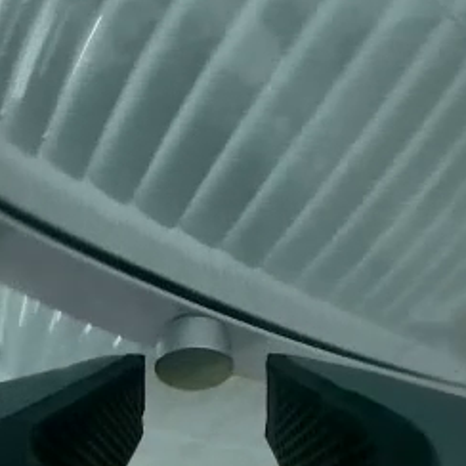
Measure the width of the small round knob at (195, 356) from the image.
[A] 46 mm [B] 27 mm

B

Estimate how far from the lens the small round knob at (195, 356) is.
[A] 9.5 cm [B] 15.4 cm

A

